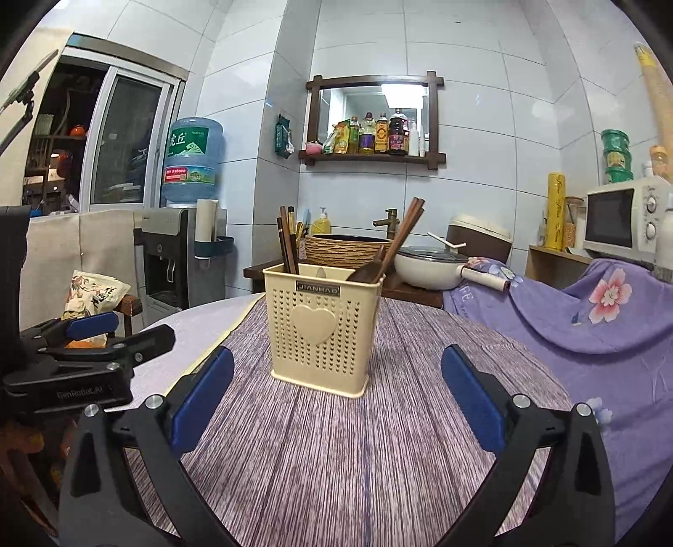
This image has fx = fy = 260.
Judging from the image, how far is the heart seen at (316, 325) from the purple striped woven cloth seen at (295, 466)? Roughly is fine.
around 16 centimetres
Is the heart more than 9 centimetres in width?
no
